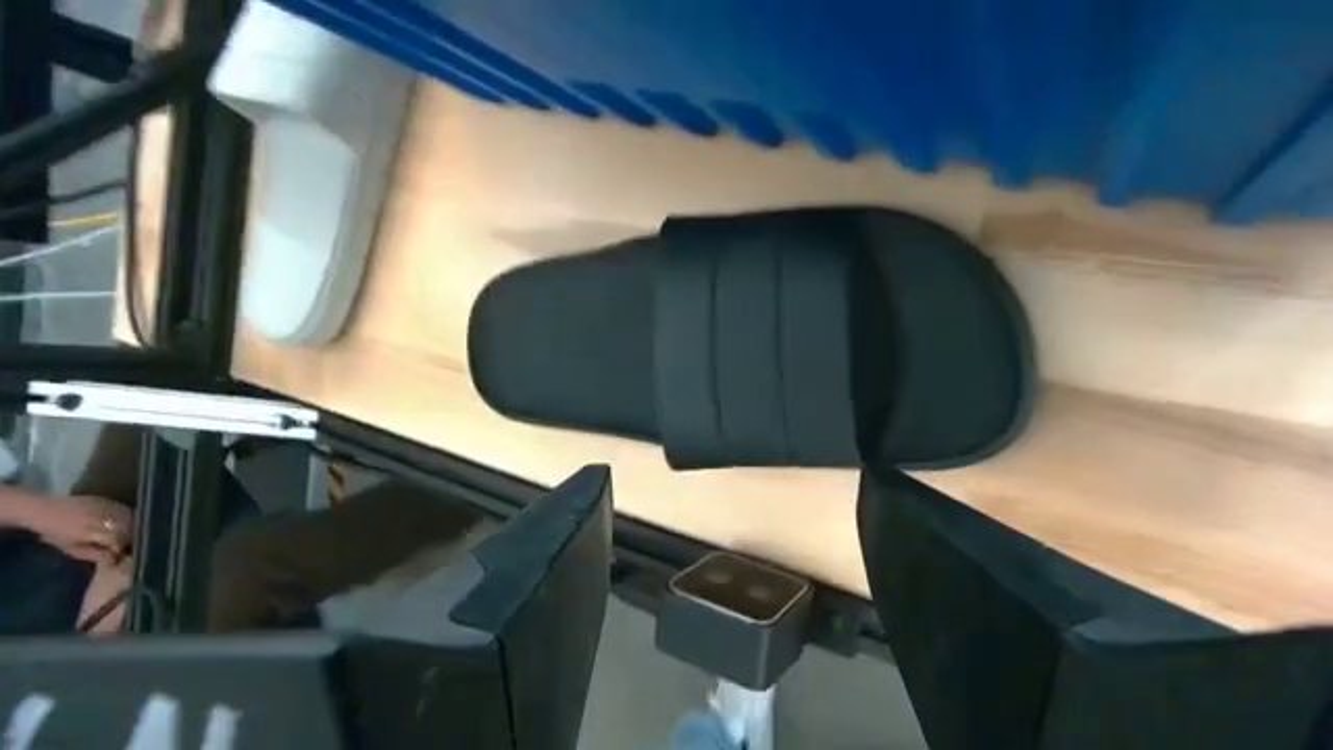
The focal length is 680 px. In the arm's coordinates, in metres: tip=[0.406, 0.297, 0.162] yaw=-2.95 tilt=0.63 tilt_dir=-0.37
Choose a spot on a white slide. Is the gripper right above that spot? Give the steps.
White slide: at (321, 94)
Going straight down, the gripper lands at: (930, 416)
Offset right in the image ≈ -0.310 m
Offset up in the image ≈ 0.159 m
Image right, in the arm's axes = (cos(yaw), sin(yaw)) = (cos(-2.95), sin(-2.95)) = (-0.982, -0.190)
Image up, in the arm's axes = (-sin(yaw), cos(yaw)) = (0.190, -0.982)
Move = offset right × image right + offset up × image up = -0.310 × (-0.982, -0.190) + 0.159 × (0.190, -0.982) = (0.335, -0.097) m
New position = tip + move = (0.406, 0.297) + (0.335, -0.097) = (0.741, 0.200) m
Distance to move = √(0.335² + (-0.097)²) = 0.349 m
Lined up (within 0.02 m)? 0.349 ≥ 0.02, so no
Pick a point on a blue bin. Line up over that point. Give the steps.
Blue bin: at (1146, 96)
Going straight down, the gripper lands at: (930, 416)
Offset right in the image ≈ 0.055 m
Offset up in the image ≈ 0.075 m
Image right, in the arm's axes = (cos(yaw), sin(yaw)) = (cos(-2.95), sin(-2.95)) = (-0.982, -0.190)
Image up, in the arm's axes = (-sin(yaw), cos(yaw)) = (0.190, -0.982)
Move = offset right × image right + offset up × image up = 0.055 × (-0.982, -0.190) + 0.075 × (0.190, -0.982) = (-0.040, -0.084) m
New position = tip + move = (0.406, 0.297) + (-0.040, -0.084) = (0.366, 0.213) m
Distance to move = √((-0.040)² + (-0.084)²) = 0.093 m
Already lined up (within 0.02 m)? 0.093 ≥ 0.02, so no
